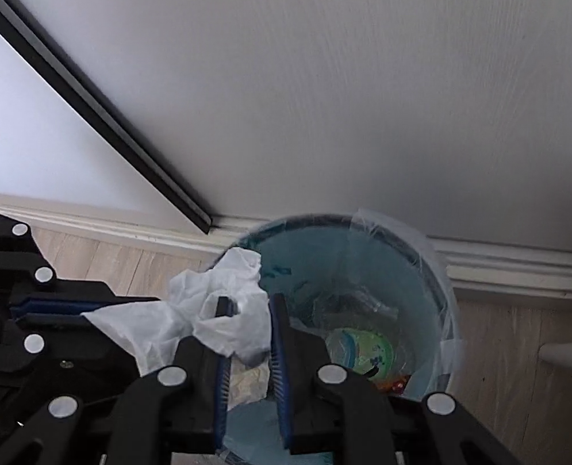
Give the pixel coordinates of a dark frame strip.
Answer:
(51, 74)

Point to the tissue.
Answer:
(238, 333)

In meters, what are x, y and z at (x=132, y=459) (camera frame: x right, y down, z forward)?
(-0.027, 0.042, 0.051)

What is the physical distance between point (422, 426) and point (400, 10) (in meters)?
0.25

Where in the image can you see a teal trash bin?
[367,258]

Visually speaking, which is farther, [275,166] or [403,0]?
[275,166]

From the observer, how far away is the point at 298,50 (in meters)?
0.26

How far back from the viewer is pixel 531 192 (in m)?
0.30

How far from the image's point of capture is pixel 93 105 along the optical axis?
0.36m

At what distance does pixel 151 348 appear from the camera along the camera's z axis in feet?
0.35

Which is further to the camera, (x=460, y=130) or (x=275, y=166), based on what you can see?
(x=275, y=166)

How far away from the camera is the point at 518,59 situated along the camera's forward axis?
0.662 feet

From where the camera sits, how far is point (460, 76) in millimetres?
234

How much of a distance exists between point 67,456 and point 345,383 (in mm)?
64

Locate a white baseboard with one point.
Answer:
(540, 264)

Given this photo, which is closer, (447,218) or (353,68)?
(353,68)

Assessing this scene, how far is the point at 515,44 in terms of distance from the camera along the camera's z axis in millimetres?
193

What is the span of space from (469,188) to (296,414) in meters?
0.33

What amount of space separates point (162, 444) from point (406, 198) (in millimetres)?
354

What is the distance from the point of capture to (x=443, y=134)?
286 mm

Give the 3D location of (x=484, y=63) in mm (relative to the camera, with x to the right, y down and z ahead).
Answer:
(155, -126, 217)
